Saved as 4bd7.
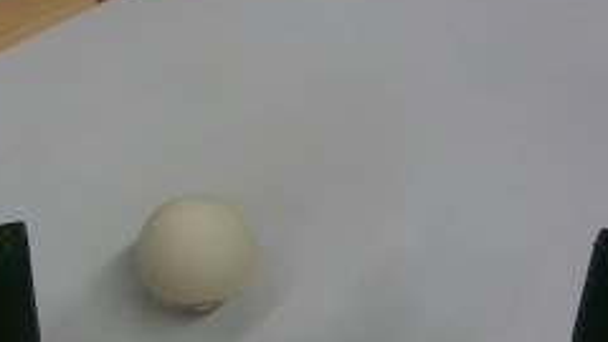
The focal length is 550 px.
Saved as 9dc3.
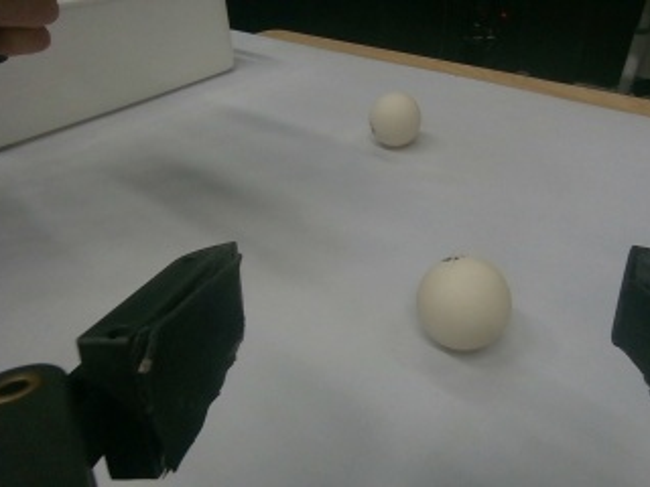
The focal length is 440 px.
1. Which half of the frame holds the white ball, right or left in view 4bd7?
left
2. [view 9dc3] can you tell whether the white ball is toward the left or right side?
right
